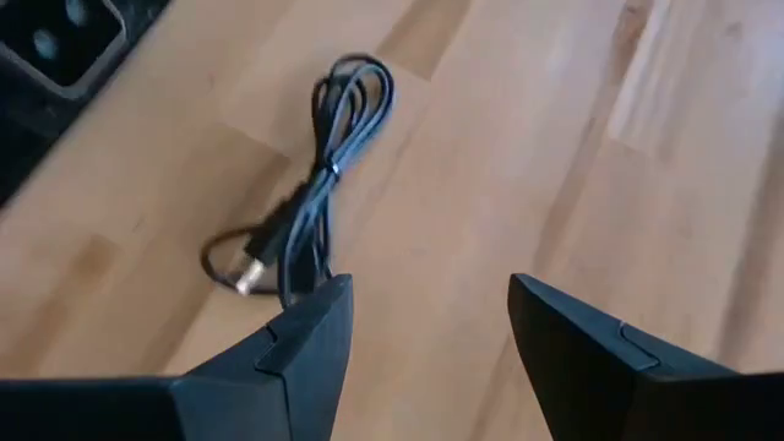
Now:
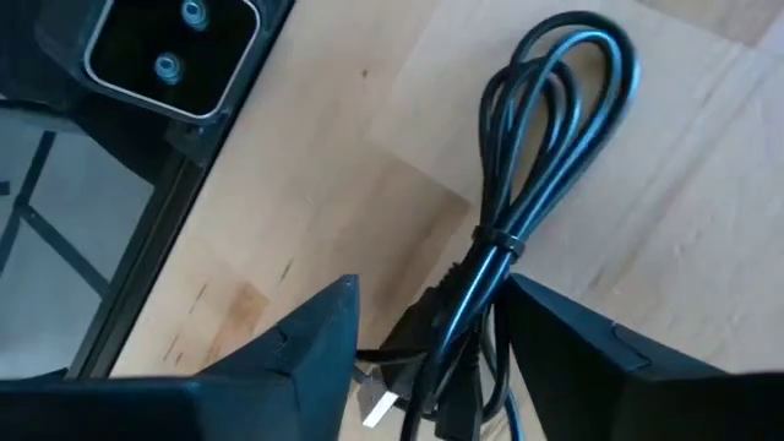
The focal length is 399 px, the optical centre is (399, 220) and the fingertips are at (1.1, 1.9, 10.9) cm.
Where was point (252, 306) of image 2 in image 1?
[103, 257]
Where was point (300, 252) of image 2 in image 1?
[151, 206]
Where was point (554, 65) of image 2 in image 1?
[356, 79]
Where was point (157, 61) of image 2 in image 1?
[35, 34]
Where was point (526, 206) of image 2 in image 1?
[342, 149]
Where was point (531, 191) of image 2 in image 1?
[344, 143]
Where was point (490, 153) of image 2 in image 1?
[321, 120]
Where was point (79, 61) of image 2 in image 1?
out of view
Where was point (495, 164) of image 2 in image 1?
[324, 126]
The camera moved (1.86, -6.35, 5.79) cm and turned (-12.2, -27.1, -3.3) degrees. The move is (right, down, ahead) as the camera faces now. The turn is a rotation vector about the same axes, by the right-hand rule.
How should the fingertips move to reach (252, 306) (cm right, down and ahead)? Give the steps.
Match in image 1: (103, 257)
Lens distortion: small
Corrected for the turn = (103, 257) rotated by (12.2, 27.1, 3.3) degrees = (333, 162)
Parallax in y = 162 - 306 = -144 px
Pixels from centre = 162 - 220 = -58 px
Depth = (focal length · move down - pixels from centre · move ahead) / parallax = (399 · (-6.35) - (-58) · 5.79) / (-144) = (-2533.65 - (-335.82)) / (-144) = -2197.83 / (-144) = 15.3 cm
Right of the camera = (x - centre x) · depth / focal length = (252 - 399) · 15.3 / 399 = -5.6 cm
Down from the camera = (y - centre y) · depth / focal length = (306 - 220) · 15.3 / 399 = 3.3 cm
From the fingertips = (right, down, depth) - fingertips = (-5.6, 3.3, 15.3) - (1.1, 1.9, 10.9) = (-6.7, 1.4, 4.4) cm
Between the fingers? no
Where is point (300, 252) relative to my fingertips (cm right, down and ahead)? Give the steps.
Match in image 1: (151, 206)
Lens distortion: small
Corrected for the turn = (151, 206) rotated by (12.2, 27.1, 3.3) degrees = (366, 119)
Parallax in y = 119 - 252 = -133 px
Pixels from centre = 119 - 220 = -101 px
Depth = (focal length · move down - pixels from centre · move ahead) / parallax = (399 · (-6.35) - (-101) · 5.79) / (-133) = (-2533.65 - (-584.79)) / (-133) = -1948.86 / (-133) = 14.7 cm
Right of the camera = (x - centre x) · depth / focal length = (300 - 399) · 14.7 / 399 = -3.6 cm
Down from the camera = (y - centre y) · depth / focal length = (252 - 220) · 14.7 / 399 = 1.2 cm
From the fingertips = (right, down, depth) - fingertips = (-3.6, 1.2, 14.7) - (1.1, 1.9, 10.9) = (-4.7, -0.7, 3.8) cm
Between the fingers? no
